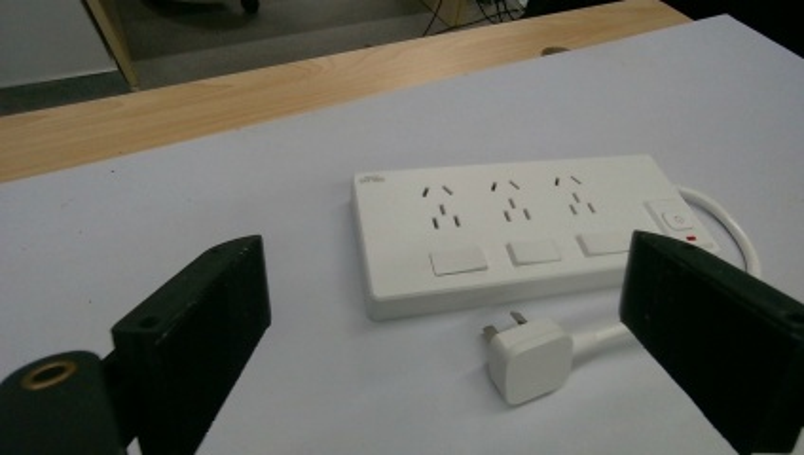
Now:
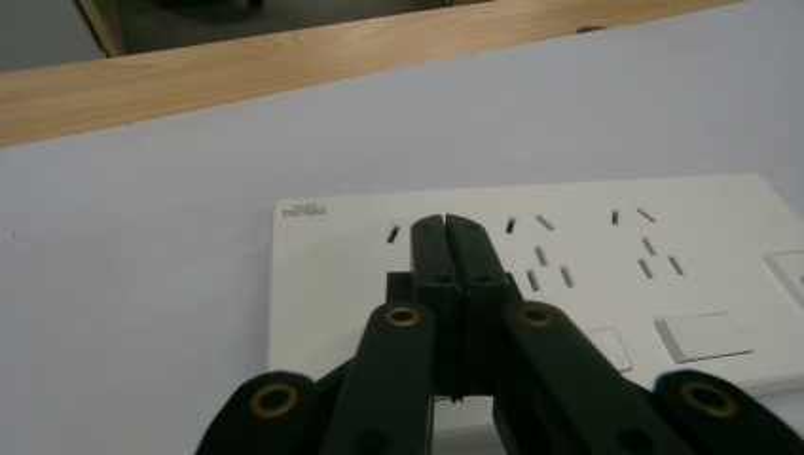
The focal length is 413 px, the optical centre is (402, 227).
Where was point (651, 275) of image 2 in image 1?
[576, 213]
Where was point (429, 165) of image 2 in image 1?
[440, 153]
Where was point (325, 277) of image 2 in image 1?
[389, 215]
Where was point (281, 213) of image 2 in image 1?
[358, 180]
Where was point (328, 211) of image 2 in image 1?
[386, 179]
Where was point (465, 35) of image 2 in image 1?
[458, 56]
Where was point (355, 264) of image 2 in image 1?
[406, 208]
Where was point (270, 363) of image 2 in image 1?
[367, 257]
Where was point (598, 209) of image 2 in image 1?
[547, 177]
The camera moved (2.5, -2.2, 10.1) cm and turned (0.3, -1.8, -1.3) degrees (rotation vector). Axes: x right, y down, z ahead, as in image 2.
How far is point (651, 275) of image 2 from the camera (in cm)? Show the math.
Match in image 1: (576, 213)
Lens distortion: small
With the camera's turn undone = (576, 213) rotated by (-0.3, 1.8, 1.3) degrees = (592, 219)
Shift in x = 592 - 651 = -59 px
Pixels from centre = 592 - 402 = 190 px
Depth = (focal length × move right - pixels from centre × move ahead) / shift = (413 × 2.5 - 190 × 10.1) / (-59) = (1032.5 - 1919) / (-59) = -886.5 / (-59) = 15.0 cm
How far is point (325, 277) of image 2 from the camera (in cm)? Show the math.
Match in image 1: (389, 215)
Lens distortion: small
With the camera's turn undone = (389, 215) rotated by (-0.3, 1.8, 1.3) degrees = (402, 217)
Shift in x = 402 - 325 = 77 px
Pixels from centre = 402 - 402 = 0 px
Depth = (focal length × move right - pixels from centre × move ahead) / shift = (413 × 2.5 - 0 × 10.1) / 77 = (1032.5 - 0) / 77 = 1032.5 / 77 = 13.4 cm
